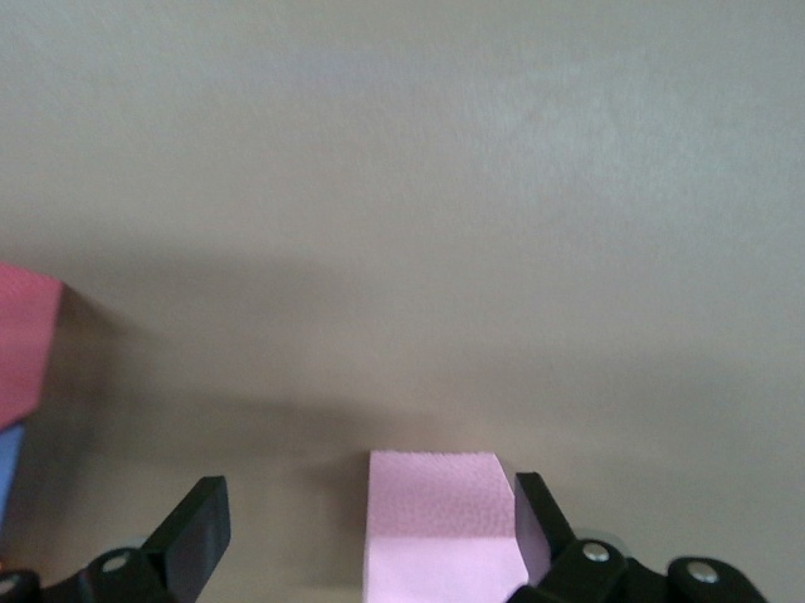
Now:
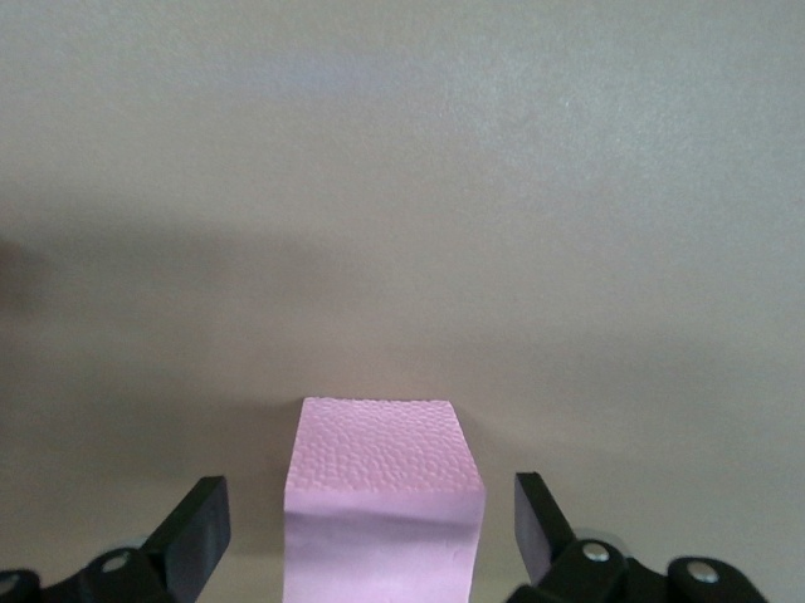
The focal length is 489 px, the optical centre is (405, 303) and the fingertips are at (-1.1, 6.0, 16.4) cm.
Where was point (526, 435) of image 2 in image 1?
[559, 475]
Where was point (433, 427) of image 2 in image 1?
[482, 478]
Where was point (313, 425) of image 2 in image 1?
[381, 477]
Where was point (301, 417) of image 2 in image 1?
[370, 471]
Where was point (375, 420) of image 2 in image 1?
[432, 471]
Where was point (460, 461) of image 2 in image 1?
[509, 509]
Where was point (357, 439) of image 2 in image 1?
[419, 489]
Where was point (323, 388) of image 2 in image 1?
[384, 442]
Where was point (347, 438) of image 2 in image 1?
[411, 488]
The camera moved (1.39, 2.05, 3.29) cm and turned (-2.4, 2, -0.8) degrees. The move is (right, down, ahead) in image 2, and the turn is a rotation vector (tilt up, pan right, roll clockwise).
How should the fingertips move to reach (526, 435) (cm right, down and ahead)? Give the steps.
In image 1: (559, 475)
Lens distortion: small, but the shift is too small to rely on once the turn is undone
Depth ≈ 20.5 cm
Right of the camera = (x - centre x) × depth / focal length = (526 - 405) × 20.5 / 489 = 5.1 cm
Down from the camera = (y - centre y) × depth / focal length = (435 - 303) × 20.5 / 489 = 5.5 cm
Offset = (right, down, depth) - fingertips = (5.1, 5.5, 20.5) - (-1.1, 6.0, 16.4) = (6.2, -0.5, 4.1) cm
Is that point where the fingertips would close? no
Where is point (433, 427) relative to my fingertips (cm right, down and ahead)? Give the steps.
In image 1: (482, 478)
Lens distortion: small
Without the rotation = (482, 478) rotated by (2.4, -2, 0.8) degrees = (461, 455)
Parallax in x = 461 - 433 = 28 px
Pixels from centre = 461 - 405 = 56 px
Depth = (focal length × move right - pixels from centre × move ahead) / parallax = (489 × 1.39 - 56 × 3.29) / 28 = (679.71 - 184.24) / 28 = 495.47 / 28 = 17.7 cm
Right of the camera = (x - centre x) × depth / focal length = (433 - 405) × 17.7 / 489 = 1.0 cm
Down from the camera = (y - centre y) × depth / focal length = (427 - 303) × 17.7 / 489 = 4.5 cm
Offset = (right, down, depth) - fingertips = (1.0, 4.5, 17.7) - (-1.1, 6.0, 16.4) = (2.1, -1.5, 1.3) cm
Is that point where the fingertips would close? maybe
